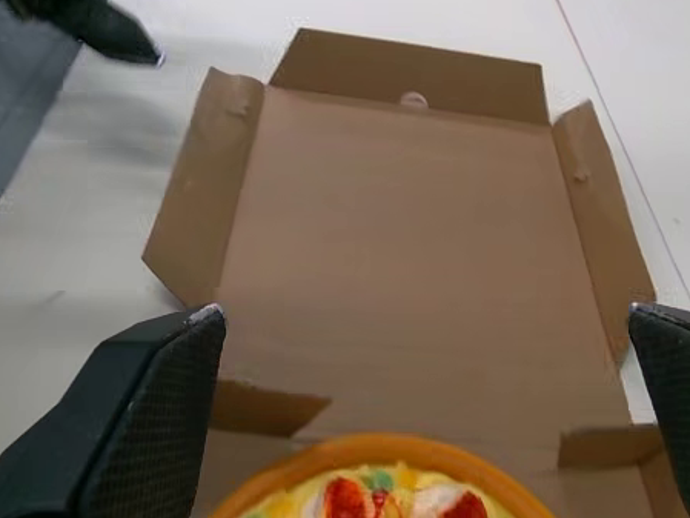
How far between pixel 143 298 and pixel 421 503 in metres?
0.163

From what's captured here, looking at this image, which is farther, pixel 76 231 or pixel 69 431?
pixel 76 231

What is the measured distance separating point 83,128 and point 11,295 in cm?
11.4

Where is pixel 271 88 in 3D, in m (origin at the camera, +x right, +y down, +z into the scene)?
(-0.049, -0.113, 0.405)

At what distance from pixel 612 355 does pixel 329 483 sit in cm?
17.0

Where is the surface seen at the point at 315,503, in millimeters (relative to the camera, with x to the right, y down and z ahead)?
(-11, 89, 219)

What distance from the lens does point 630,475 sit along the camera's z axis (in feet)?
0.874

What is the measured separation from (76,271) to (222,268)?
0.230 feet

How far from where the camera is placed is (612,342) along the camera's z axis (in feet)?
1.019

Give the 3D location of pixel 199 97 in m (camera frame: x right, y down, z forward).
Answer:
(-0.088, -0.097, 0.369)

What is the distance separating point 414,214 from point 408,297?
0.059 meters

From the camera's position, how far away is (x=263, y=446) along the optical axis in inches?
10.24

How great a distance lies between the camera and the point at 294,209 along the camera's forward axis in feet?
1.125

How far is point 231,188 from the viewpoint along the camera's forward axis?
34.2 cm

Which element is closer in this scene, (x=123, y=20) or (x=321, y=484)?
(x=321, y=484)

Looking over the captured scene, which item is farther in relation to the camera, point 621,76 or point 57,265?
point 621,76

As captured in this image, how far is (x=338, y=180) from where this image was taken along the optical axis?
36.1 centimetres

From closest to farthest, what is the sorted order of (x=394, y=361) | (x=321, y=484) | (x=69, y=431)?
(x=69, y=431) → (x=321, y=484) → (x=394, y=361)

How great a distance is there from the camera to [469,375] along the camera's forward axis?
29.0 centimetres

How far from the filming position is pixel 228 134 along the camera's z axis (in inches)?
14.25

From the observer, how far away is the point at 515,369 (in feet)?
0.966

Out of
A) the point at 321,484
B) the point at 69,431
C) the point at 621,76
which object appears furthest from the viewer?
the point at 621,76
